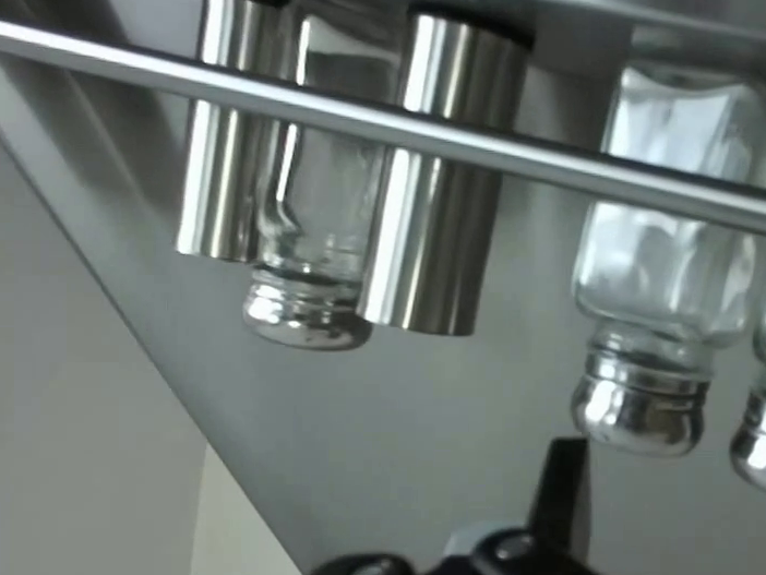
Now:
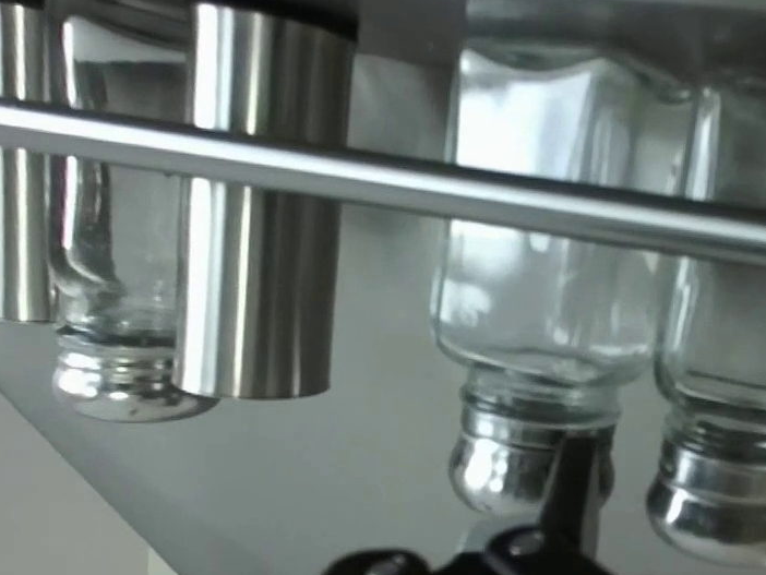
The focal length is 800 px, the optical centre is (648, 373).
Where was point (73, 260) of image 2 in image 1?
[280, 208]
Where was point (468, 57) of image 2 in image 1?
[629, 74]
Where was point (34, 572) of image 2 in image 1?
[110, 502]
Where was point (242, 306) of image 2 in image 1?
[420, 256]
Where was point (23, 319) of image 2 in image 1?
[214, 256]
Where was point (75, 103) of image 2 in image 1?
[302, 80]
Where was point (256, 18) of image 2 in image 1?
[463, 28]
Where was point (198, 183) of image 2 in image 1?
[400, 153]
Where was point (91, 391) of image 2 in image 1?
[274, 318]
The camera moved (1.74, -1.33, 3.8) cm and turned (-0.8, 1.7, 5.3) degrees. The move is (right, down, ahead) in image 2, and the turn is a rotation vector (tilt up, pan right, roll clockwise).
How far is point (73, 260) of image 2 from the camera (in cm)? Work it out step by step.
In image 1: (280, 208)
Lens distortion: small
With the camera's turn undone = (280, 208) rotated by (0.8, -1.7, -5.3) degrees = (235, 230)
Disparity in x = 235 - 73 = 162 px
Pixels from centre = 235 - 648 = -413 px
Depth = (focal length * move right - pixels from centre * move ahead) / disparity = (800 * 1.74 - (-413) * 3.8) / 162 = (1392 - (-1569.4)) / 162 = 2961.4 / 162 = 18.3 cm
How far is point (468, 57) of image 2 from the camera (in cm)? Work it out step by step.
In image 1: (629, 74)
Lens distortion: small
With the camera's turn undone = (629, 74) rotated by (0.8, -1.7, -5.3) degrees = (577, 65)
Disparity in x = 577 - 468 = 109 px
Pixels from centre = 577 - 648 = -71 px
Depth = (focal length * move right - pixels from centre * move ahead) / disparity = (800 * 1.74 - (-71) * 3.8) / 109 = (1392 - (-269.8)) / 109 = 1661.8 / 109 = 15.2 cm
